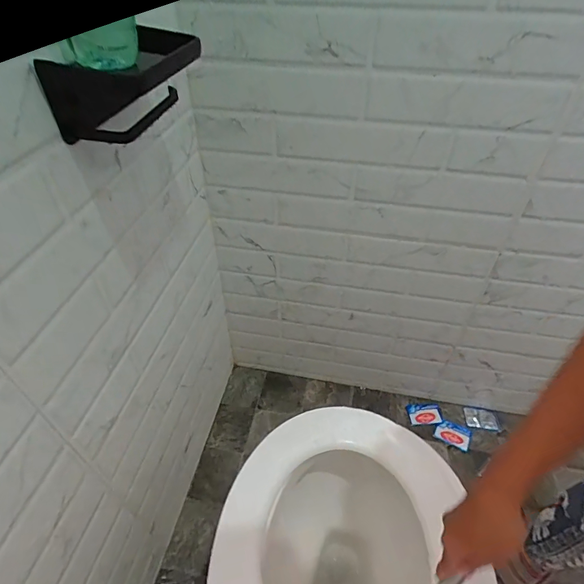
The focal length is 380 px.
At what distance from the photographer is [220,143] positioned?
2.264 ft

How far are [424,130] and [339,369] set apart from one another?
68.3 cm

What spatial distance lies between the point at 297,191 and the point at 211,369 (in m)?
0.499

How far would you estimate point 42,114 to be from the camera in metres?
0.359

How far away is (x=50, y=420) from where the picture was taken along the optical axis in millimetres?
431

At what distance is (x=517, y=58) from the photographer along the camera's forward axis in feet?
1.739

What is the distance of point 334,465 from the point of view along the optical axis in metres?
0.713

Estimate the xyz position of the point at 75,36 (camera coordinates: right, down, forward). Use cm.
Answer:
(-19.8, -23.4, 35.1)

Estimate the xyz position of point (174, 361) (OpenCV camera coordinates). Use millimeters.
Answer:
(-230, 136, 746)

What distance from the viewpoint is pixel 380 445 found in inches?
24.99

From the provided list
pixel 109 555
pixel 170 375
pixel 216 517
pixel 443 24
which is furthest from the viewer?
pixel 216 517

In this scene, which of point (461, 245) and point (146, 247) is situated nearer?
point (146, 247)

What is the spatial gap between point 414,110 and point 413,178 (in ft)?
0.371

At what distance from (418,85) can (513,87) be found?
0.132 m

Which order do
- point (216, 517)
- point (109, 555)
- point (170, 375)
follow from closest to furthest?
point (109, 555), point (170, 375), point (216, 517)

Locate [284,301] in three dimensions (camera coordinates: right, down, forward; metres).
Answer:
(-0.018, 0.023, 0.954)

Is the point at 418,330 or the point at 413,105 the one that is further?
the point at 418,330

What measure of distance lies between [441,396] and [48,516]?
3.183ft

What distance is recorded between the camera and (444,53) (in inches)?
21.57

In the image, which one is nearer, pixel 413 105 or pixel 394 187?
pixel 413 105

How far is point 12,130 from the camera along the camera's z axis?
33.3 centimetres

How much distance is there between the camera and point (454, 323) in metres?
0.886

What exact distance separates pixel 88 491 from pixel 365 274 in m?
0.631
